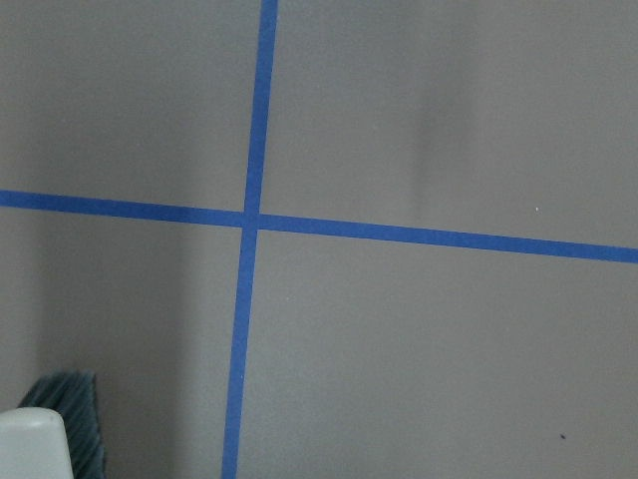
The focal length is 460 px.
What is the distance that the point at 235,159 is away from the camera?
0.952 feet

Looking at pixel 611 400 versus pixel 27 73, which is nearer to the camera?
pixel 27 73

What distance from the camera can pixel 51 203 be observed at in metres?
0.285

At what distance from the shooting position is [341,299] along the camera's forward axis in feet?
1.002

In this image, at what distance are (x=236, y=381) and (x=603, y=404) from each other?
260 mm

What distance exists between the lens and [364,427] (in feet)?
1.038

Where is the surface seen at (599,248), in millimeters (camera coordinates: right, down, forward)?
(191, 7, 315)

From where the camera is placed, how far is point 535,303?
0.316m

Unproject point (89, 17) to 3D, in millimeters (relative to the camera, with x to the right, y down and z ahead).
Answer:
(-138, -132, 275)

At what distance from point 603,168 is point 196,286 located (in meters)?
0.281

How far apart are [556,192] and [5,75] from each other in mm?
355

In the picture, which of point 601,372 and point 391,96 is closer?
point 391,96

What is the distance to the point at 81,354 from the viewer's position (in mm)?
296

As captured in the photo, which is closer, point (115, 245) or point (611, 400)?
point (115, 245)

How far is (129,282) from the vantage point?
0.964 feet

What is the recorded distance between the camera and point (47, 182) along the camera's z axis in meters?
0.283

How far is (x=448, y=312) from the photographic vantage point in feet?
1.023

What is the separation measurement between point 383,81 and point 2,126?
23.5 cm

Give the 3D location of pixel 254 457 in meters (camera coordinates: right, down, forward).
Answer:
(-0.044, 0.149, 0.313)

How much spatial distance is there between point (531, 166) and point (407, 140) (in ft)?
0.282

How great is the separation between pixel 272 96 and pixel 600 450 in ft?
1.111
